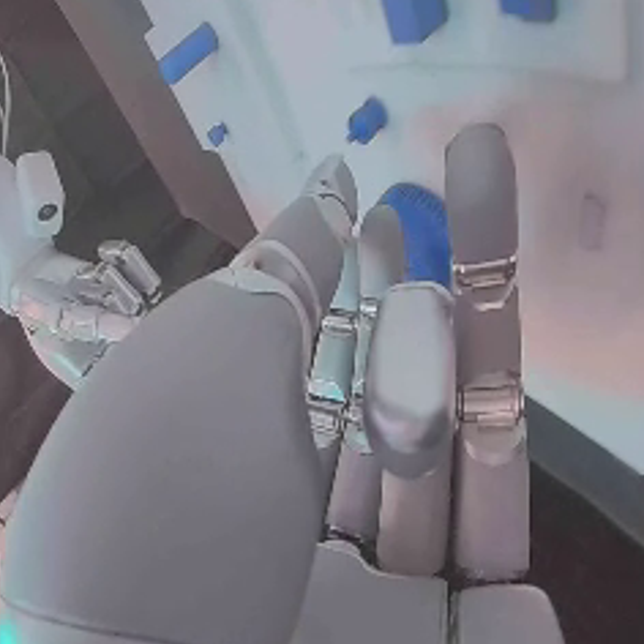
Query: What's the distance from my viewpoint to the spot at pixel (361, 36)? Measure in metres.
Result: 0.140m
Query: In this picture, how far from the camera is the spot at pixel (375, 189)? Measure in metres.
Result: 0.201m
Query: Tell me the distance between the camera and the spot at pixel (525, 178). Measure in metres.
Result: 0.130m
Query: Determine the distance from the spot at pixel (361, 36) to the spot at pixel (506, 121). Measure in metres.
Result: 0.065m
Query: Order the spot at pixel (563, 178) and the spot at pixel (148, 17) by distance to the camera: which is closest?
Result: The spot at pixel (563, 178)
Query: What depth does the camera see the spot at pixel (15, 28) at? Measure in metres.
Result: 0.735m
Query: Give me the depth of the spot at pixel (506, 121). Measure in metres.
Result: 0.122m
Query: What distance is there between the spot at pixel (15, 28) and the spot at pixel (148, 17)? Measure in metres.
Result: 1.009m
